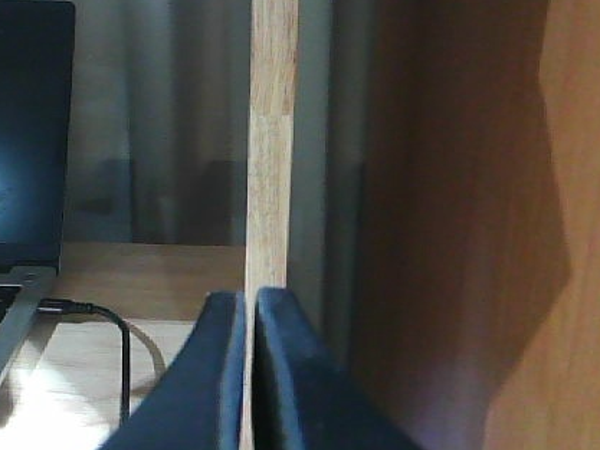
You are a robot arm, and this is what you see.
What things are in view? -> Gripper fingers, wooden strip, laptop, black cable, grey curtain-like backdrop, wooden surfaces
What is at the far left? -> It is part of an open laptop with a dark screen.
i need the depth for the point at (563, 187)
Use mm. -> 329 mm
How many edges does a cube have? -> Twelve edges
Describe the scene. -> A dark gripper reaches up from the bottom of the view, with its two fingers around a pale upright strip of wood. To the left is part of an open laptop with a black cable plugged into its side, resting on a light wooden surface. Grey curtain-like material hangs behind, and a reddish-brown wooden surface fills the right side.
